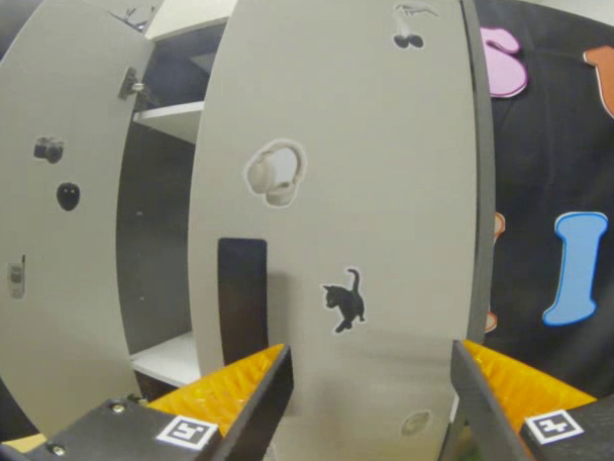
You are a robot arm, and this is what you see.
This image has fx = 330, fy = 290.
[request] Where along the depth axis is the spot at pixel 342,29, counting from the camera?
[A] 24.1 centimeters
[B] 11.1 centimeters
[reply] [A] 24.1 centimeters
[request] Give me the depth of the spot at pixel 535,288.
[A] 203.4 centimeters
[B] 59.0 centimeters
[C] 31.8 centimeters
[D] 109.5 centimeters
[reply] [B] 59.0 centimeters
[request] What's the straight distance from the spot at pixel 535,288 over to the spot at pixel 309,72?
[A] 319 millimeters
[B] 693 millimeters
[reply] [B] 693 millimeters
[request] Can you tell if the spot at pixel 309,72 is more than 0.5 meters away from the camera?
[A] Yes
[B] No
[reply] [B] No
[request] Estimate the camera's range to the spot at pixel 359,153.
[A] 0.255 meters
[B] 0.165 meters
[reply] [A] 0.255 meters
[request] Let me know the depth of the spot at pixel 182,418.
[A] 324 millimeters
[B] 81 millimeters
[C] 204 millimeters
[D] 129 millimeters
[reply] [B] 81 millimeters
